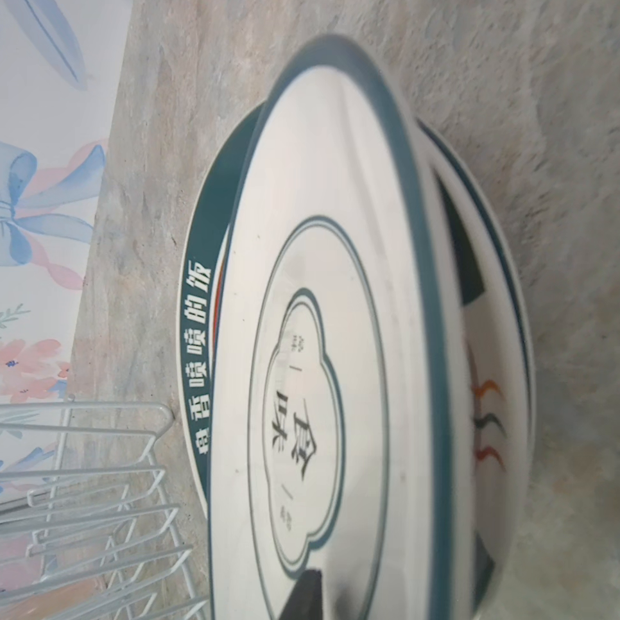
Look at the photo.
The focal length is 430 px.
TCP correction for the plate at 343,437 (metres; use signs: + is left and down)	0.002, -0.021
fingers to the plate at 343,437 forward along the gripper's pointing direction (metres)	0.024
